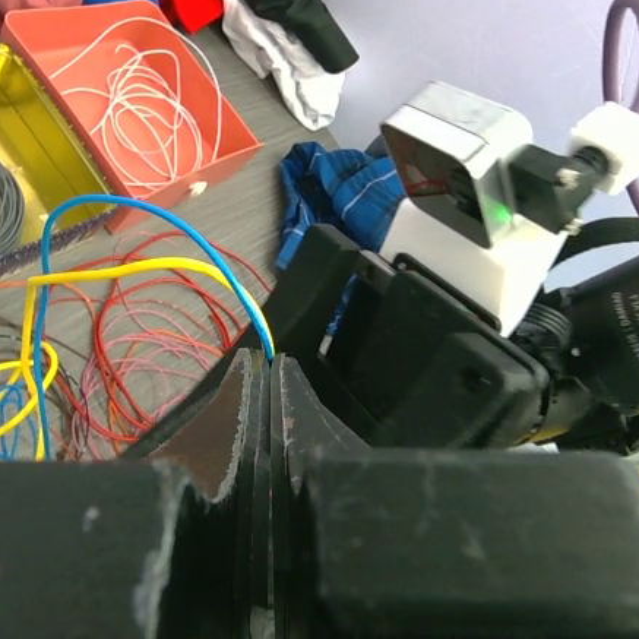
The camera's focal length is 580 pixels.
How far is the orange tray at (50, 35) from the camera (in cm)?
54.0
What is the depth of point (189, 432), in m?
0.088
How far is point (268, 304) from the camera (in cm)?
21.6
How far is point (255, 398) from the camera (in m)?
0.104
